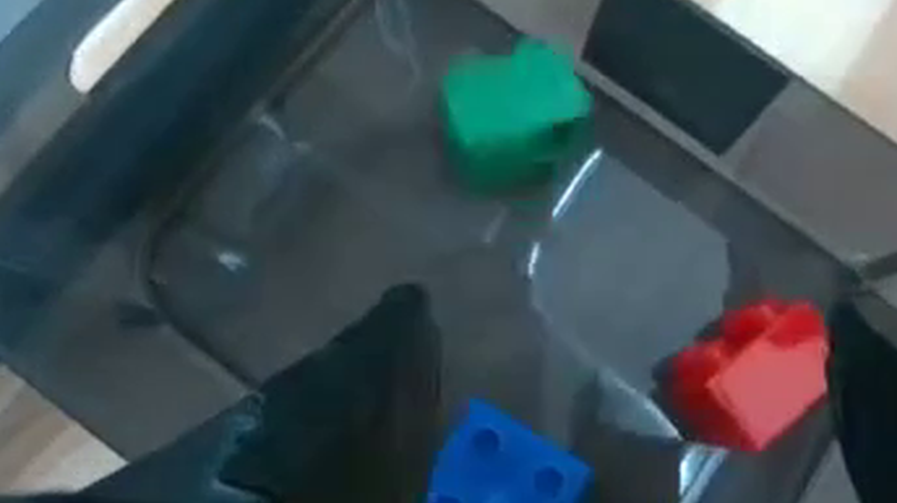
Which of the red cube @ x=747, y=376 or the small green cube @ x=514, y=95 could be slid right, as the camera sees it, without getting any closer to the other? -> The red cube.
If every pixel's x is replaced by the image width minus x, which side of the red cube @ x=747, y=376 does the small green cube @ x=514, y=95 land on, left or right? -> Right.
